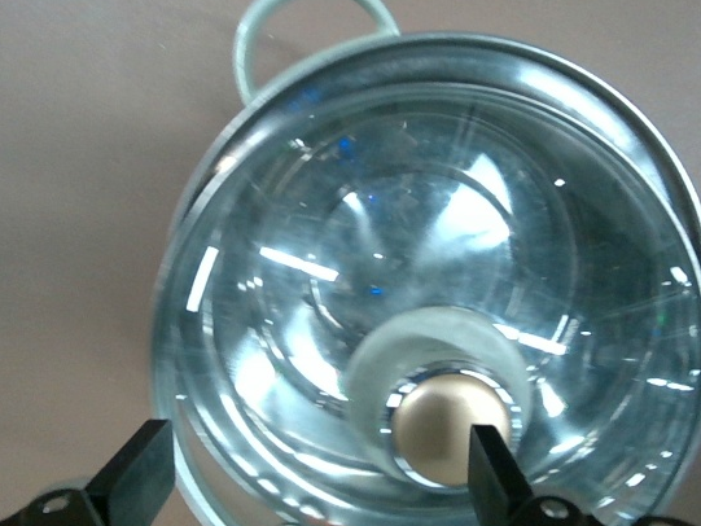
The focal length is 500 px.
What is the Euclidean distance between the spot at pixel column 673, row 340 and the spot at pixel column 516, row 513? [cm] Approx. 16.1 centimetres
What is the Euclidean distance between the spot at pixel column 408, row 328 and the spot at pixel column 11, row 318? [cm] Approx. 32.5 centimetres
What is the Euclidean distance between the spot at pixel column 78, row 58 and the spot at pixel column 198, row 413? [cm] Approx. 24.7 centimetres
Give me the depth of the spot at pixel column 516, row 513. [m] Approx. 0.107 metres
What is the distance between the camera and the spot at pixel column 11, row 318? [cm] Approx. 36.2 centimetres
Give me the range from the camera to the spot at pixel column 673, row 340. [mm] Approx. 223 millimetres
